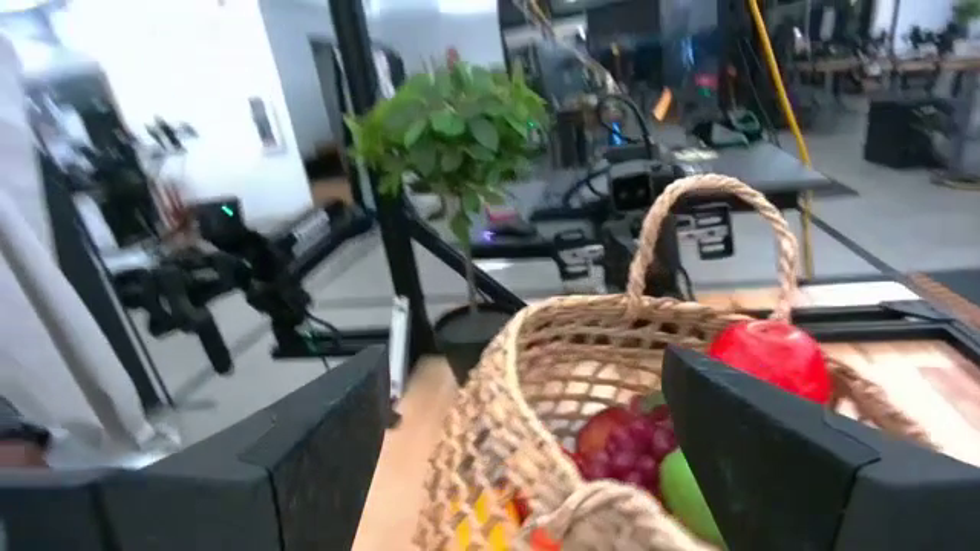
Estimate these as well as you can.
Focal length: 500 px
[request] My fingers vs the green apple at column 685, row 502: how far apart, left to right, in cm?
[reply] Right 12.2 cm.
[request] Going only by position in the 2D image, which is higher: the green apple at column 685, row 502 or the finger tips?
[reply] The finger tips.
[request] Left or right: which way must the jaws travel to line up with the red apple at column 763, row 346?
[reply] Right.
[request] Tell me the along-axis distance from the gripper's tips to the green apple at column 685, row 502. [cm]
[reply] ~16.4 cm.
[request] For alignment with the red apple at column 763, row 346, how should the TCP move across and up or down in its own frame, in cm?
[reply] Right 17.3 cm / down 10.3 cm.
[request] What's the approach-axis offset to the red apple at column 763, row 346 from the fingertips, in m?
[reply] ~0.199 m.
